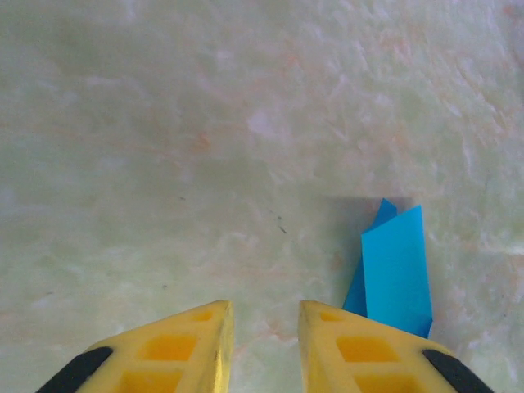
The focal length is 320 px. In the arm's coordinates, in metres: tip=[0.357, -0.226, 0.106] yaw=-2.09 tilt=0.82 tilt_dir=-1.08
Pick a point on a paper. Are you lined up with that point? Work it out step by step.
Paper: at (395, 265)
Where the gripper would land if it went straight down: (182, 273)
Error right in the picture ≈ 0.161 m
Error up in the picture ≈ 0.003 m
Picture right, in the arm's axes = (cos(yaw), sin(yaw)) = (cos(-2.09), sin(-2.09)) = (-0.496, -0.868)
Picture up, in the arm's axes = (-sin(yaw), cos(yaw)) = (0.868, -0.496)
Move = error right · picture right + error up · picture up = 0.161 · (-0.496, -0.868) + 0.003 · (0.868, -0.496) = (-0.077, -0.141) m
New position = tip + move = (0.357, -0.226) + (-0.077, -0.141) = (0.280, -0.367) m
Length of the move = √((-0.077)² + (-0.141)²) = 0.161 m
Lined up (within 0.02 m)? 0.161 ≥ 0.02, so no
